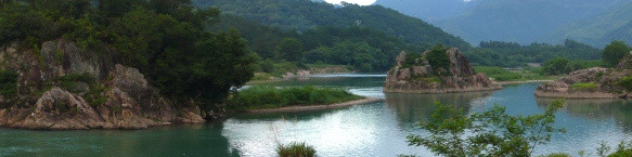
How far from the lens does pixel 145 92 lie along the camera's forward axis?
170 ft

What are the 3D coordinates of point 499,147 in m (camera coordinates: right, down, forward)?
(3.31, 1.29, 15.08)

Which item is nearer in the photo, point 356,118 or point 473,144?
point 473,144

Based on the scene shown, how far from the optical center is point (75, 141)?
134ft

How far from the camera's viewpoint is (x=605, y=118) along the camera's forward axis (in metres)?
61.4

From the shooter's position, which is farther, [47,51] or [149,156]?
[47,51]

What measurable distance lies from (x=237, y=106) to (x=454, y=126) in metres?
49.9

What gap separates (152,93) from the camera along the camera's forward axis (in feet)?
171

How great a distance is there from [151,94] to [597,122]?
30.7 m

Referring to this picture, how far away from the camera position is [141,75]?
171 ft

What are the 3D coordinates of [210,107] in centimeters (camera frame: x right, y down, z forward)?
(-781, 216, 5761)

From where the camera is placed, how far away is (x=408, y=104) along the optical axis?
77.7 m

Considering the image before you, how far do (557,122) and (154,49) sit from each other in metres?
27.7

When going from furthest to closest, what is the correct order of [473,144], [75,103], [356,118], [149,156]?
[356,118], [75,103], [149,156], [473,144]

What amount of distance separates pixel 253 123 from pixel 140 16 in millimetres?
10805

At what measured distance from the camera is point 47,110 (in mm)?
47196

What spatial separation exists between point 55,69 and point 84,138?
28.6ft

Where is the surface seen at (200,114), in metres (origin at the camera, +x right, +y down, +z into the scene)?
(-8.35, 2.56, 55.77)

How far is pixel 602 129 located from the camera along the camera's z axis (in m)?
52.0

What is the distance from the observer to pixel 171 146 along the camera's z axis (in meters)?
39.9

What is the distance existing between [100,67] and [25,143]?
41.2 ft

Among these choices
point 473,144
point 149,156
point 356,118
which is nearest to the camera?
point 473,144

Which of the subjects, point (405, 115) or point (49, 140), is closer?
point (49, 140)
